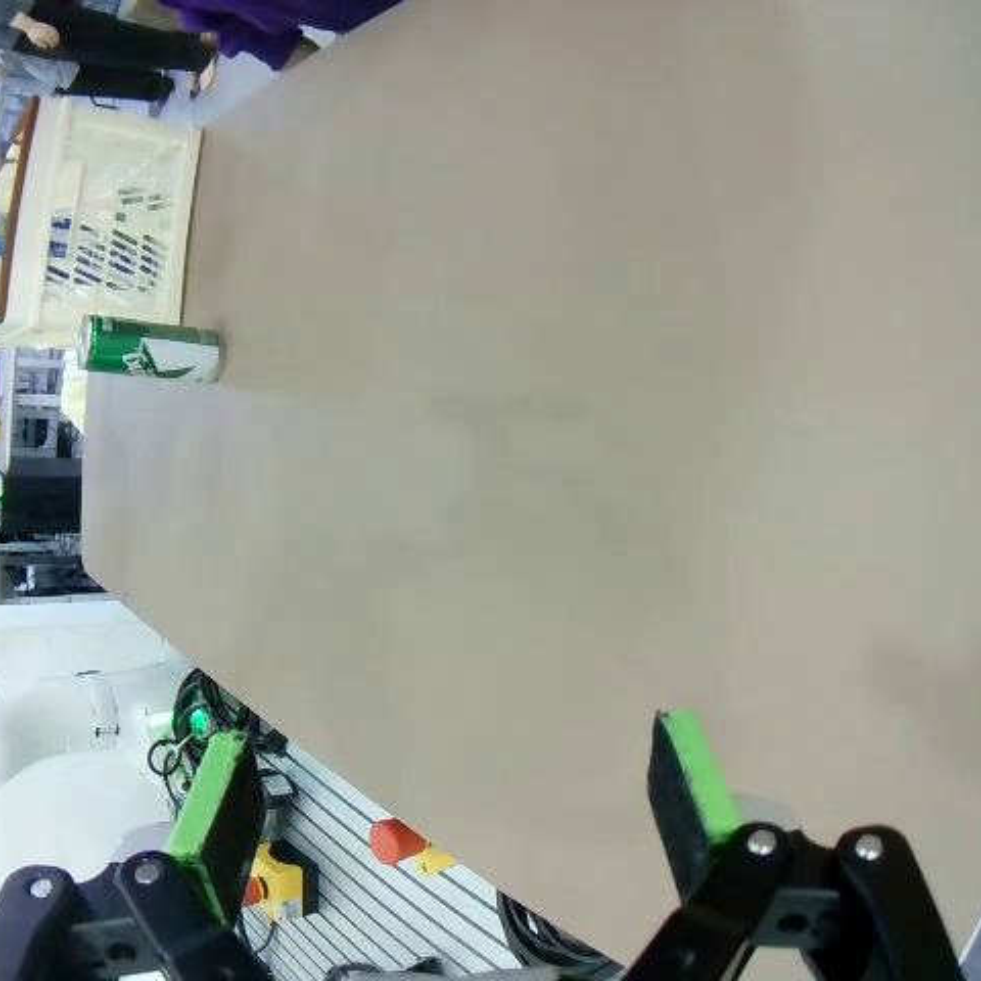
Question: Looking at the picture, what's the actual width of the green can in millimetres? Leave out the unit.
Answer: 46

